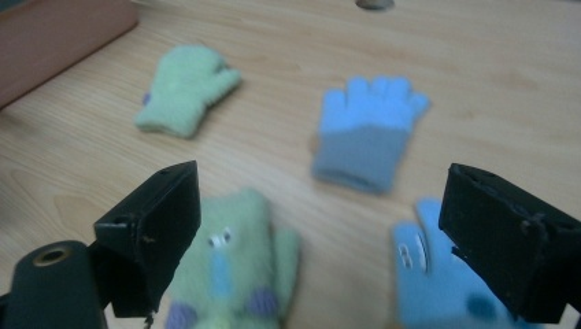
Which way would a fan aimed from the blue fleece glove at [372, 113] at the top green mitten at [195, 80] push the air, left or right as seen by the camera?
Left.
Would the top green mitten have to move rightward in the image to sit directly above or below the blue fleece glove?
Yes.
